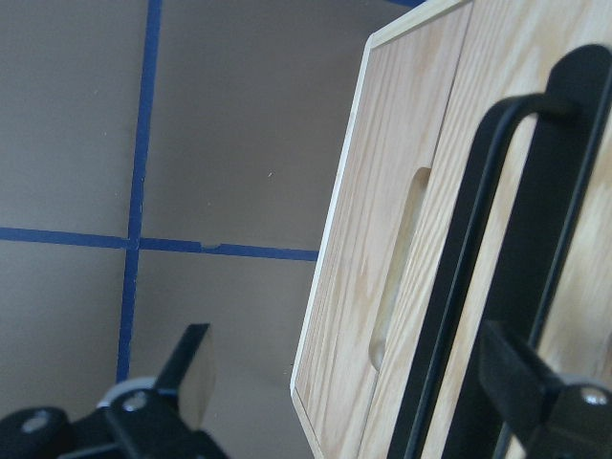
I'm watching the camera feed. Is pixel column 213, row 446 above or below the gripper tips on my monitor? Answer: Below
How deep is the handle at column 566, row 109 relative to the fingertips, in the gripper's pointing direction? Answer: 0.007 metres
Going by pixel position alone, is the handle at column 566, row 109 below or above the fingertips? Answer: Above
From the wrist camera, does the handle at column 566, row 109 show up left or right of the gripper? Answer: Right
